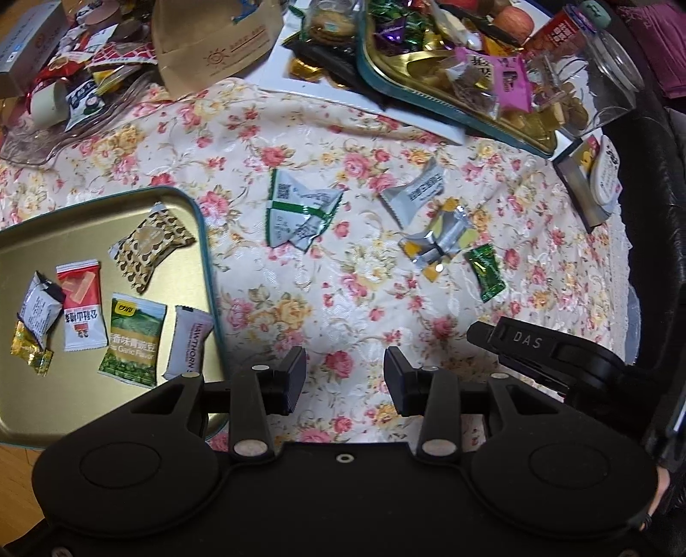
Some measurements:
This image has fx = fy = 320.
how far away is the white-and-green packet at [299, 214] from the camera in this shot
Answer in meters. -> 0.243
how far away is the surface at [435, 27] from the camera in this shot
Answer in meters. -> 0.263
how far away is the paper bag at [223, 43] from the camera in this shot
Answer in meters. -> 0.221
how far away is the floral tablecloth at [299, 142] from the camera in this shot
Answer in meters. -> 0.282
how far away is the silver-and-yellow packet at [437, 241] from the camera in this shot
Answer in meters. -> 0.289
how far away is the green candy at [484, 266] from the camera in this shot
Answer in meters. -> 0.301
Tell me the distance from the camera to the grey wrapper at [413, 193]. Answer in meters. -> 0.283
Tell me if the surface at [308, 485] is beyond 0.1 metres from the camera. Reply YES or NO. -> NO
